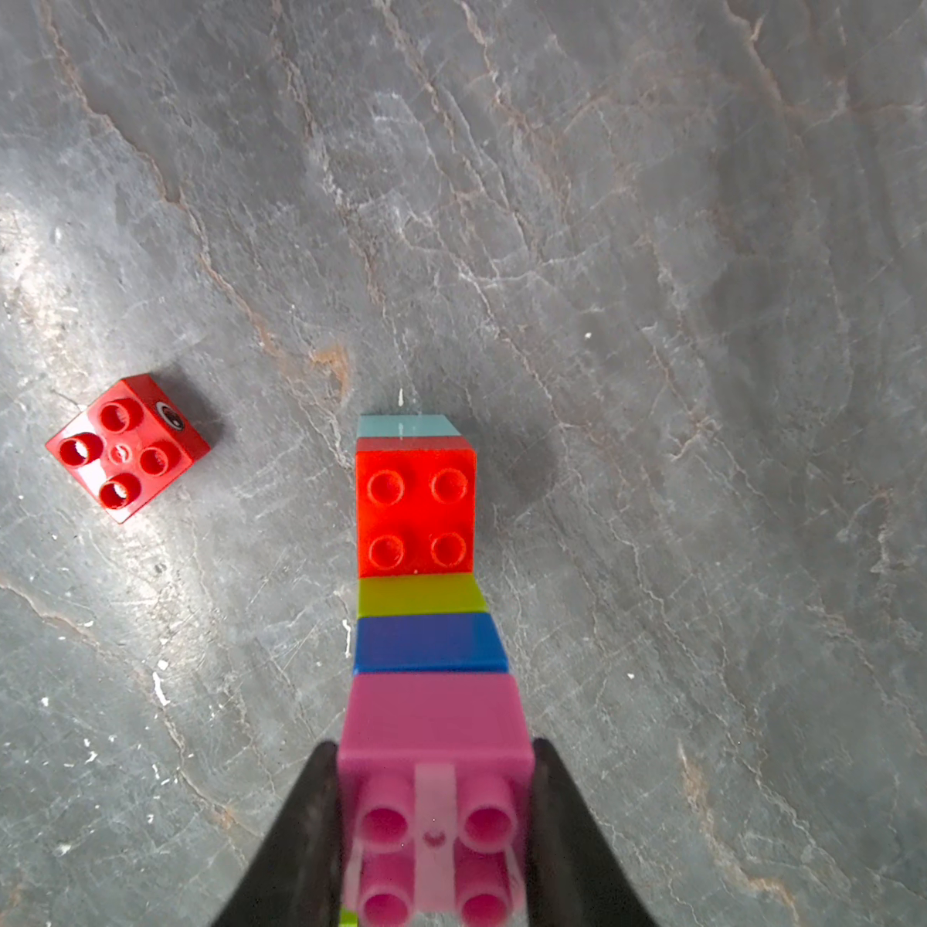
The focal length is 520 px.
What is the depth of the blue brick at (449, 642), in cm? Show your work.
True span ≈ 3.0 cm
Opposite edges: (357, 643), (500, 642)
Span in the image = √((500 - 357)² + (643 - 642)²) = 143 px
Distance from the camera = focal length × true span / span in the image = 520 × 3.0 / 143 = 10.9 cm
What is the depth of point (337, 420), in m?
0.19
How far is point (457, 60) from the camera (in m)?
0.17
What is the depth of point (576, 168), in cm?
17.6
